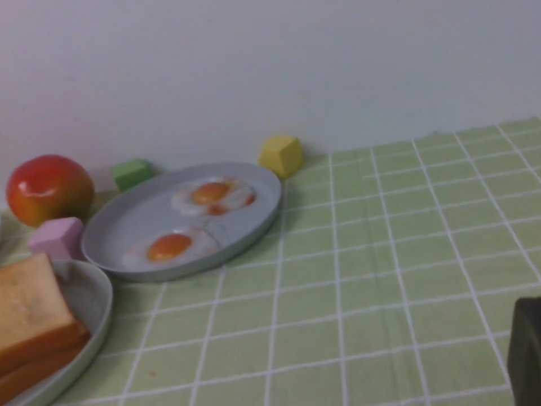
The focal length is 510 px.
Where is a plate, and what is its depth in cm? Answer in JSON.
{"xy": [137, 217], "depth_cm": 51.7}
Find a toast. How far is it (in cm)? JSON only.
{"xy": [26, 327], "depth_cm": 34.4}
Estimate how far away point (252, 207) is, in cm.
49.8
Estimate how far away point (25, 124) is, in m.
0.558
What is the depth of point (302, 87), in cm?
54.1
